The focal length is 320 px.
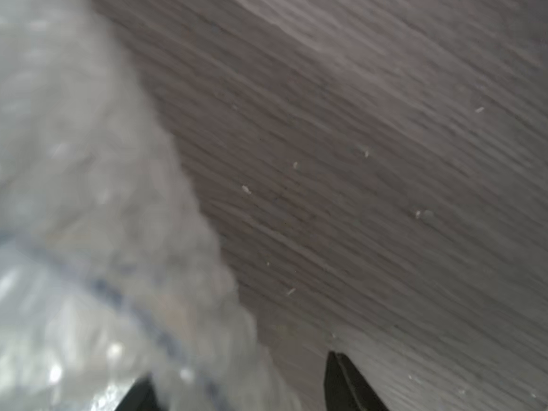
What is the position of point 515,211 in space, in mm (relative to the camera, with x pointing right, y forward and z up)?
(69, 95, -1)

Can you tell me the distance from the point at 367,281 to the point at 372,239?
0.044 ft

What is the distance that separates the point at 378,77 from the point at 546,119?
0.150ft

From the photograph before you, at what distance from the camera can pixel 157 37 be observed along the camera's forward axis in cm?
8.6

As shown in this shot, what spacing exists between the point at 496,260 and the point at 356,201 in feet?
0.147

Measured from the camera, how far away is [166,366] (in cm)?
9.5

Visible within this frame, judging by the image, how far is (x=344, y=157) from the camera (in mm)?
93

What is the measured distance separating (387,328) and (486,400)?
41mm

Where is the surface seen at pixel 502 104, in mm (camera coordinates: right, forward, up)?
(61, 87, 26)

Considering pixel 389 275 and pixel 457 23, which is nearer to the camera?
pixel 457 23

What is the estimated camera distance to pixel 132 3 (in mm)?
83

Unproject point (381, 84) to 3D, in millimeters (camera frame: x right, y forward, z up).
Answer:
(29, 87, 31)

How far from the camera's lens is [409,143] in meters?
0.091

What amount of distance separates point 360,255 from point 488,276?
0.127 ft

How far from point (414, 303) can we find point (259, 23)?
0.302 ft

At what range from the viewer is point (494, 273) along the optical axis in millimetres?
101

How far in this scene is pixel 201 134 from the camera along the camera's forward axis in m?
0.094

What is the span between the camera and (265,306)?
0.360ft

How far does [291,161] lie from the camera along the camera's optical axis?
0.095 meters
